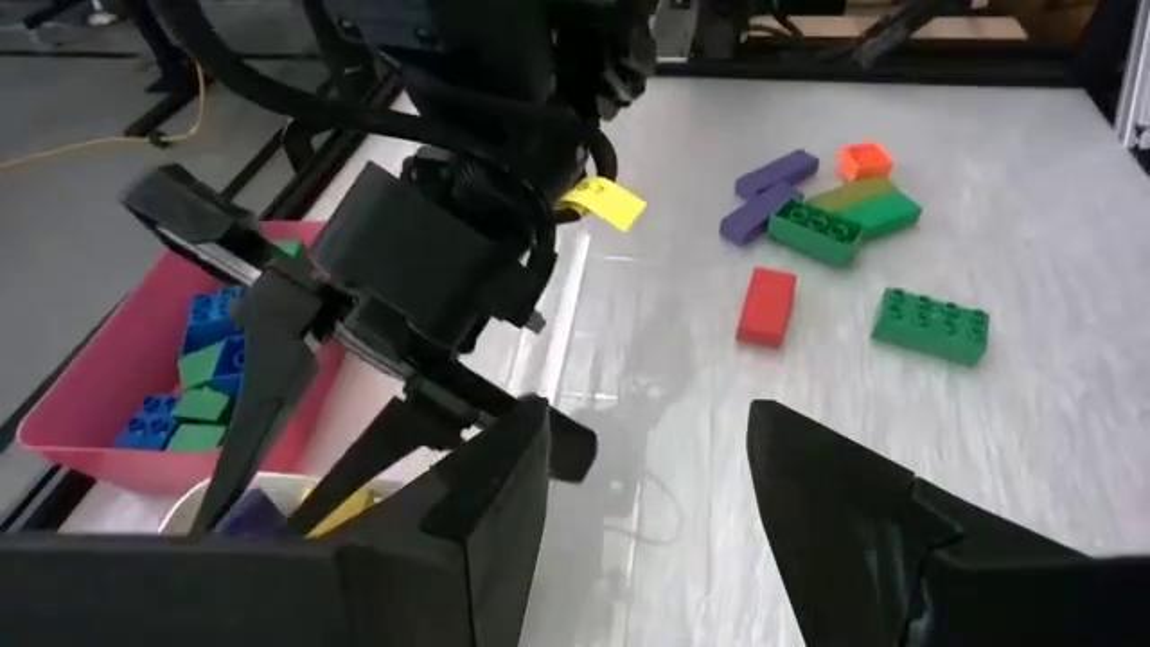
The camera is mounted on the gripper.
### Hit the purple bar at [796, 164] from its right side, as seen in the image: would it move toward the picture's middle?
yes

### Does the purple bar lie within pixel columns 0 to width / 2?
no

